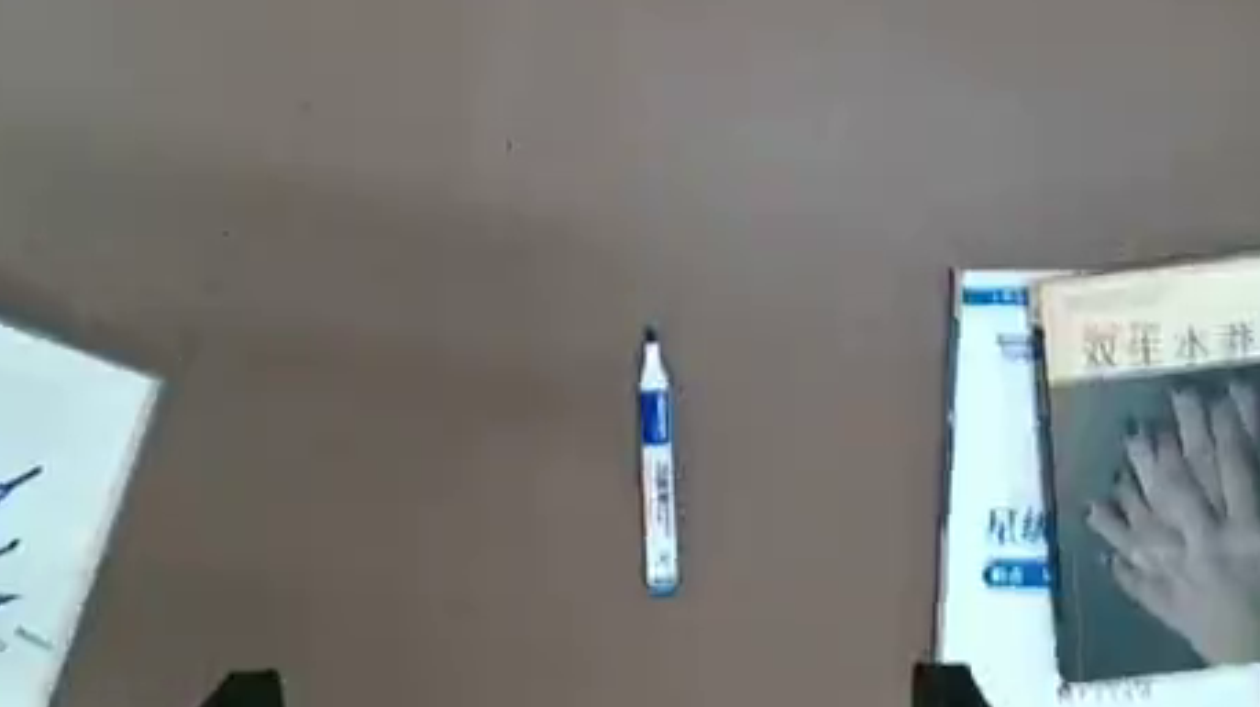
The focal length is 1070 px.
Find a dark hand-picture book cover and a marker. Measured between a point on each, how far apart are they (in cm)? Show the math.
Dark hand-picture book cover: at (1214, 469), depth: about 52.5 cm
Marker: at (656, 463), depth: about 53.7 cm
Difference across the image: about 27.7 cm
Depth difference = 53.7 - 52.5 = 1.2 cm
Total distance = sqrt(difference across the image^2 + depth difference^2) = sqrt(27.7^2 + 1.2^2) = 27.7 cm
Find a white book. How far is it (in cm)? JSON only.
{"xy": [991, 543], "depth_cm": 54.4}
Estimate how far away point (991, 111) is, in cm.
53.1
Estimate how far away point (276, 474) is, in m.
0.541
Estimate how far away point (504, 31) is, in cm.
52.1
